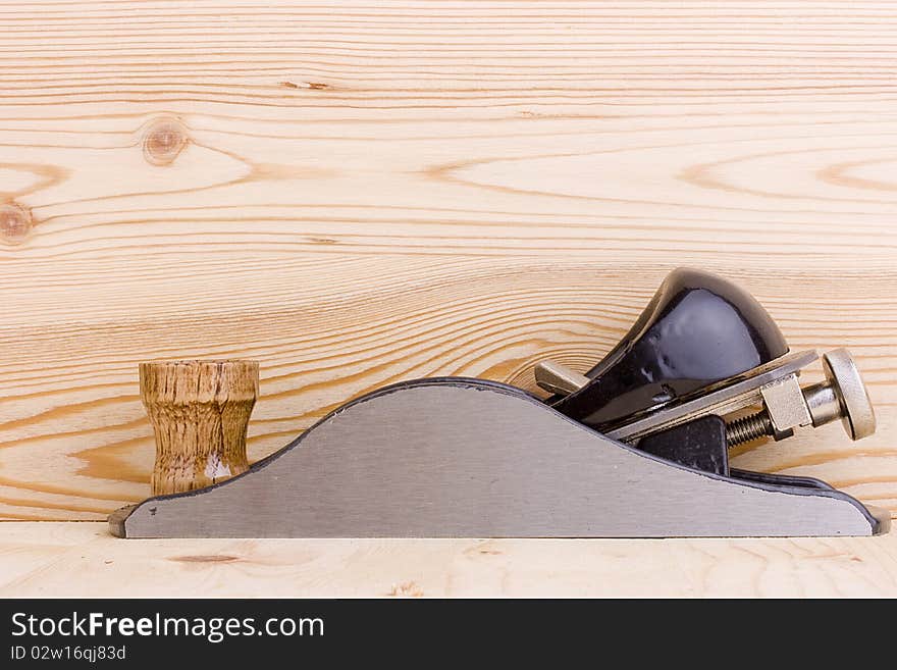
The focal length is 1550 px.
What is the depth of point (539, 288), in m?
0.396
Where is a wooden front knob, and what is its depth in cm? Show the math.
Position in the image: (198, 420)
Opposite edges: (183, 491), (209, 361)
Size in the image = √((209 − 183)² + (491 − 361)²) = 133 px
True size ≈ 3.0 cm
Depth = focal length × true size / size in the image = 1550 × 3.0 / 133 = 35.0 cm
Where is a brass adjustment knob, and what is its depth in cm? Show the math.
Position in the image: (811, 404)
Opposite edges: (727, 429), (865, 389)
Size in the image = √((865 − 727)² + (429 − 389)²) = 144 px
True size ≈ 3.2 cm
Depth = focal length × true size / size in the image = 1550 × 3.2 / 144 = 34.4 cm
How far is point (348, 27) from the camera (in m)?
0.401
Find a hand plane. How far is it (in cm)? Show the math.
Position in the image: (562, 446)
Opposite edges: (109, 519), (867, 397)
Size in the image = √((867 − 109)² + (519 − 397)²) = 768 px
True size ≈ 16.6 cm
Depth = focal length × true size / size in the image = 1550 × 16.6 / 768 = 33.5 cm
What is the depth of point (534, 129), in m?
0.398
